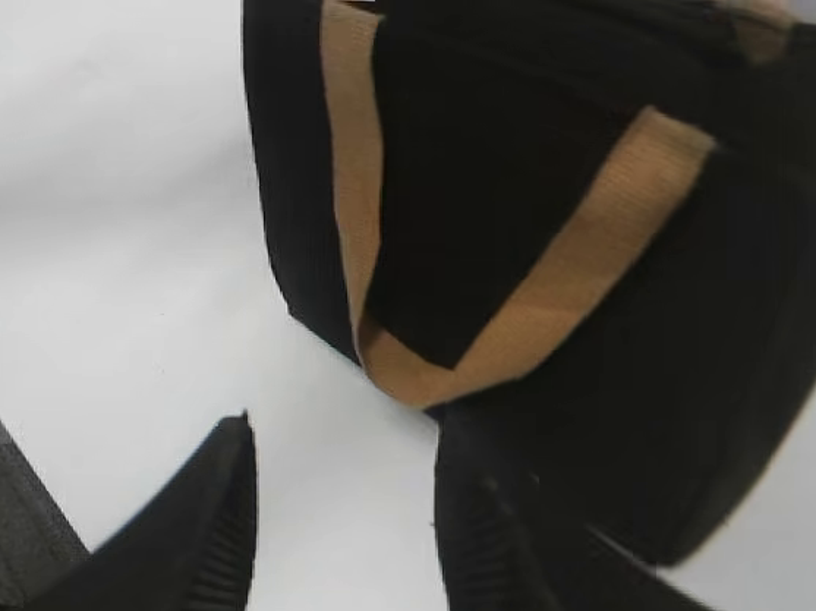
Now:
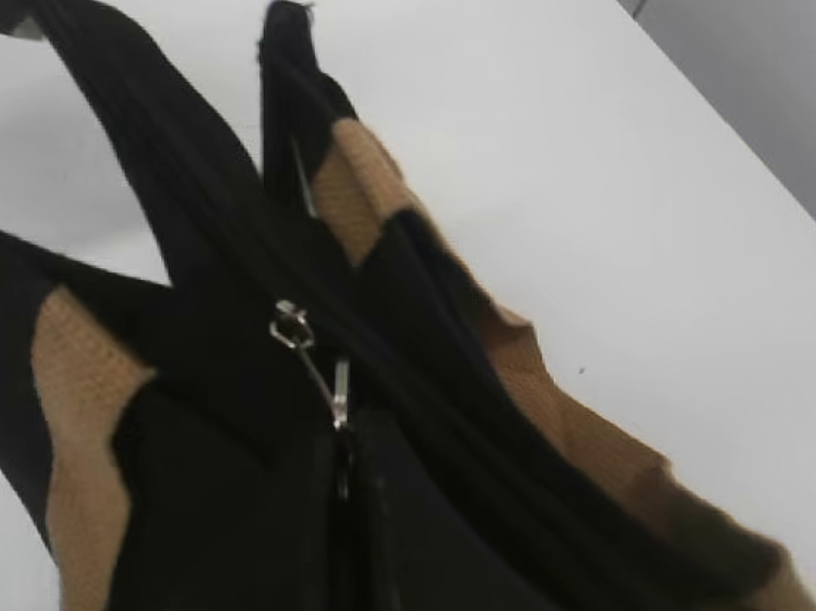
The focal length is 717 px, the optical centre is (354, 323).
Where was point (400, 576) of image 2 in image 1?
on the gripper
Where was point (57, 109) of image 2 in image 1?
[247, 136]
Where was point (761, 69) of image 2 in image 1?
out of view
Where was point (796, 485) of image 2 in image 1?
out of view
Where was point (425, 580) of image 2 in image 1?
on the gripper
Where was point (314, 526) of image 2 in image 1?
on the gripper
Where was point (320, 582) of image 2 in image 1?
on the gripper
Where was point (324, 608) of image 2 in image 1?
on the gripper
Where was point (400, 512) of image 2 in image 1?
on the gripper
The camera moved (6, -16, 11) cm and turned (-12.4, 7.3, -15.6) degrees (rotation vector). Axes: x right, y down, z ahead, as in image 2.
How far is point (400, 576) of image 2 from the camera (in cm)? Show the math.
Match in image 1: it moves with the camera, so can't triangulate
Depth ~ 7.4 cm
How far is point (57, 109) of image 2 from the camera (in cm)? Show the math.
Match in image 1: (247, 136)
Lens distortion: small
Without the rotation = (247, 136) rotated by (12.4, -7.3, 15.6) degrees = (222, -87)
Parallax in y = -87 - 109 = -196 px
Pixels from centre = -87 - 323 = -410 px
Depth = (focal length * move down - pixels from centre * move ahead) / parallax = (717 * (-16) - (-410) * 11) / (-196) = (-11472 - (-4510)) / (-196) = -6962 / (-196) = 35.5 cm
